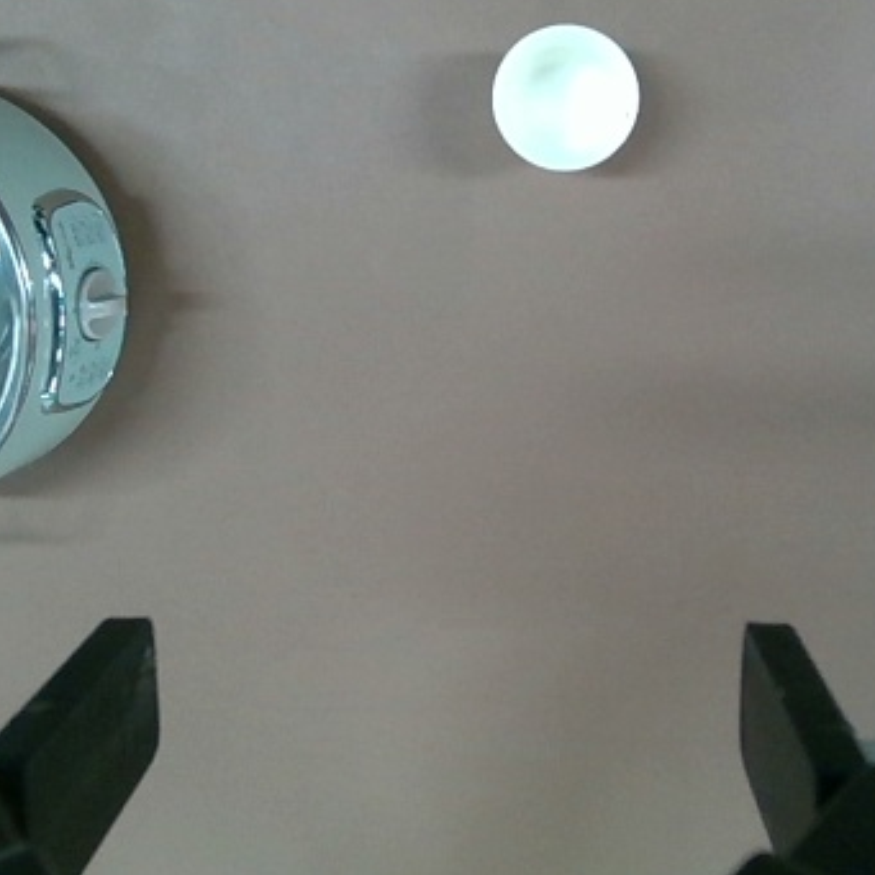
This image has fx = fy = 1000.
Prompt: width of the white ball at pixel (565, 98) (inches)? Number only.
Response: 3.0

